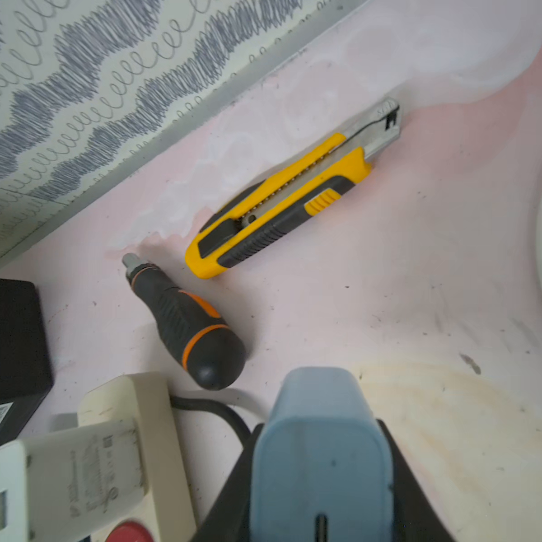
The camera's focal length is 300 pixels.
**Question:** The screwdriver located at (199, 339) sideways from the fingers: how far? No need to be exact. Tell me briefly.
**Answer:** 7 centimetres left.

**Question:** Is the box cutter left or right of the robot hand? Tell me briefly.
**Answer:** The box cutter? left.

**Question:** What depth does the camera see the box cutter at? No need to be exact. Tell me briefly.
**Answer:** It's about 16 centimetres away.

**Question:** How far is the screwdriver in front of your fingers, counting only the gripper's forward direction? No need to be exact. Tell me briefly.
**Answer:** Approx. 7 centimetres.

